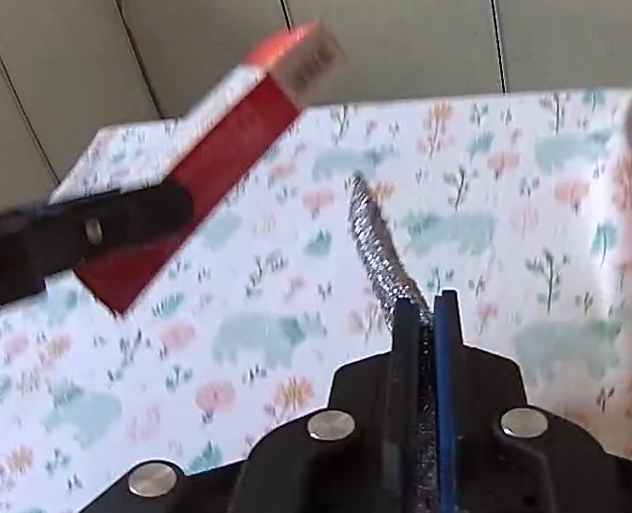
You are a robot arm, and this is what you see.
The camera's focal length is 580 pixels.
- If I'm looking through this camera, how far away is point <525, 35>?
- about 94.2 cm
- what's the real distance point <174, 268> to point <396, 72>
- about 80.4 cm
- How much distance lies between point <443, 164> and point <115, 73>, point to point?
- about 96.2 cm
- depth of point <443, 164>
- about 40.1 cm
